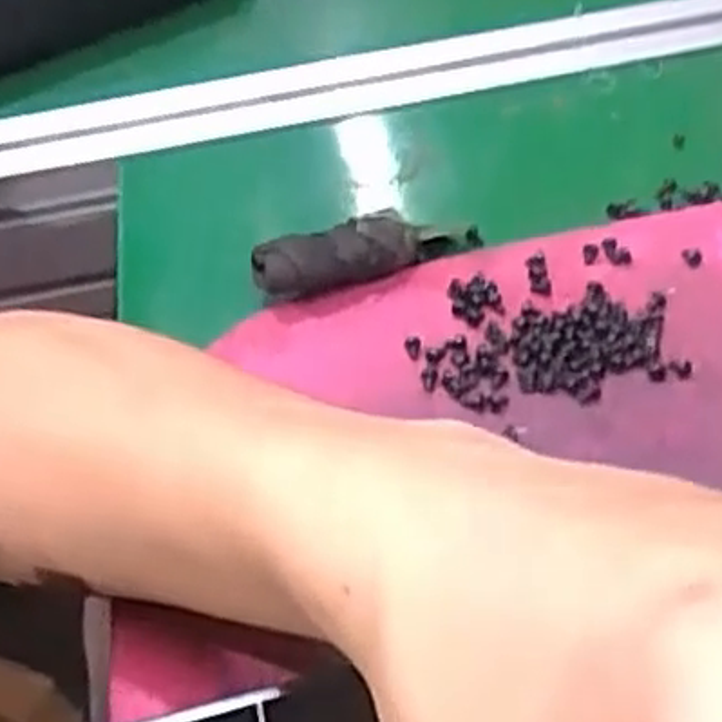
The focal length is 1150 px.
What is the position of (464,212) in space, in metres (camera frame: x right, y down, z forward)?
(0.037, -0.053, 0.410)

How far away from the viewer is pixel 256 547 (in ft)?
0.66

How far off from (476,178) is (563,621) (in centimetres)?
28.9

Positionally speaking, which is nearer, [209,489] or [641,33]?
[209,489]

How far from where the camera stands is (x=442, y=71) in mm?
453

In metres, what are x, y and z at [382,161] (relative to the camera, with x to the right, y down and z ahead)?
(0.008, -0.074, 0.421)

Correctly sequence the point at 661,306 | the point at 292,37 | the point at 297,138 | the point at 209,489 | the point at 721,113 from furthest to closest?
the point at 292,37
the point at 297,138
the point at 721,113
the point at 661,306
the point at 209,489

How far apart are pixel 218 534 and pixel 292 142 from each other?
25.1cm

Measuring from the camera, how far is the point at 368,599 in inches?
7.00

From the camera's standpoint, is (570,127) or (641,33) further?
(641,33)

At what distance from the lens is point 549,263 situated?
358mm

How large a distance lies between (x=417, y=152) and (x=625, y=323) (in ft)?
0.40

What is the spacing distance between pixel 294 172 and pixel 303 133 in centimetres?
1.7

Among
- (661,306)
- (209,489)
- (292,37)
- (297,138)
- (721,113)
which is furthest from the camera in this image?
(292,37)

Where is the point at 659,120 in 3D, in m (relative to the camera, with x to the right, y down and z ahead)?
(0.106, -0.085, 0.403)

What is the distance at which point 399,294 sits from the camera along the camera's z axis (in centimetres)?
35.6

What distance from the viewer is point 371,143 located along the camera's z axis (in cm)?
42.7

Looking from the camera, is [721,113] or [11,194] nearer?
[721,113]

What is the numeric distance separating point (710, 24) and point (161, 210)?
0.23 meters

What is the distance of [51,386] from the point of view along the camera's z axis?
276mm

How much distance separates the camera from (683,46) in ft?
1.47

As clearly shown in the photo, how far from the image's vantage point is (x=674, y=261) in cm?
35.0
